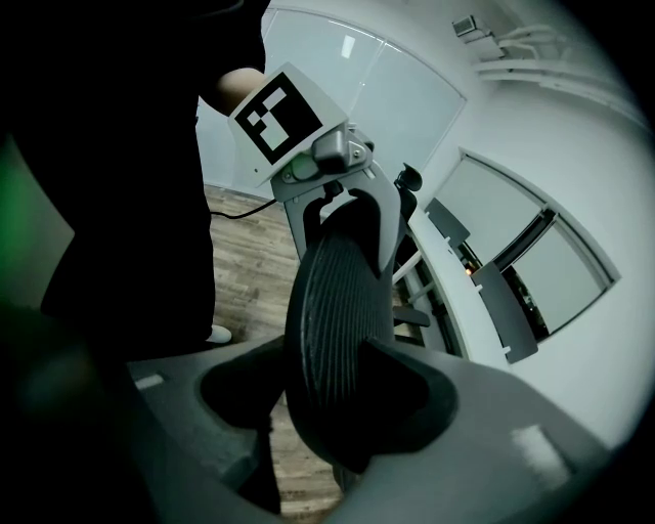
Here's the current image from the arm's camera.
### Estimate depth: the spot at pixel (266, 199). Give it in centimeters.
Maybe 202.8 centimeters.

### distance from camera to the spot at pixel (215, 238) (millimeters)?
Looks like 1341 millimeters.

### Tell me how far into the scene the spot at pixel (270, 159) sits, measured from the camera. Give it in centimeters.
Somewhere near 10.3 centimeters.

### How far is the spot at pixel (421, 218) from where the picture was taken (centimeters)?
163.2 centimeters from the camera.

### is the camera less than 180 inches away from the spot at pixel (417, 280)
yes

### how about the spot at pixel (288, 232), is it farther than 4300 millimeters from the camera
no

